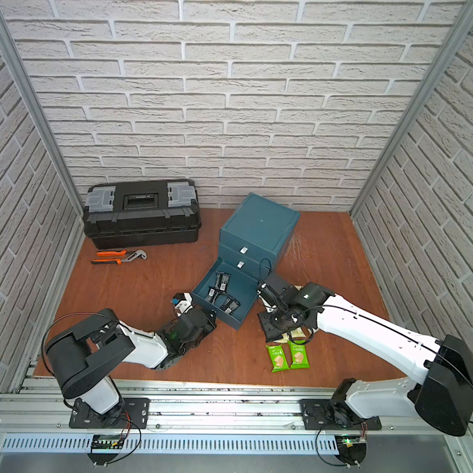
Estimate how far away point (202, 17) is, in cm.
73.4
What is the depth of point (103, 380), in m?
0.480
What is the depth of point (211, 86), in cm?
87.2
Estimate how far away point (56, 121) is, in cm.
95.8
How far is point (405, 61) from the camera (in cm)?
81.8
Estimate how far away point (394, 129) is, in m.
0.970
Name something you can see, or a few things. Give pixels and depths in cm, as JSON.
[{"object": "teal drawer cabinet", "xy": [253, 240], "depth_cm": 84.4}, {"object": "orange handled groove pliers", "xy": [123, 255], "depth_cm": 107.0}, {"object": "black plastic toolbox", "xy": [135, 213], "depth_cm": 98.7}]
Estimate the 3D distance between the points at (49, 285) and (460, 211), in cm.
129.1
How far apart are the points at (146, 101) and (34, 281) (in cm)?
68.8
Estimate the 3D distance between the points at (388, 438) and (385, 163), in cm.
86.6
